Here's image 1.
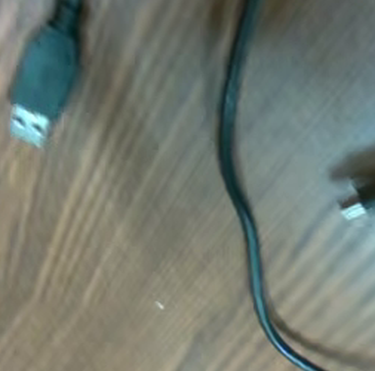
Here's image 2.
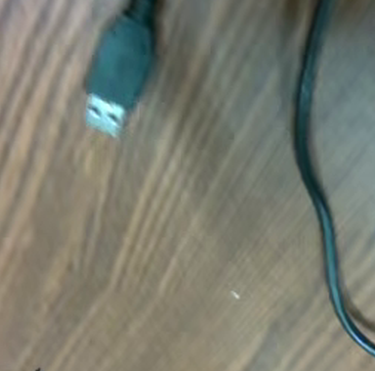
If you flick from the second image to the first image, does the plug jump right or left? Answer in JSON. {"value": "left"}
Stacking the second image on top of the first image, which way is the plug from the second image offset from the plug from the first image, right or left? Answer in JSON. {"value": "right"}
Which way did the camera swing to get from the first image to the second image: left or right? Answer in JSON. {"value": "left"}
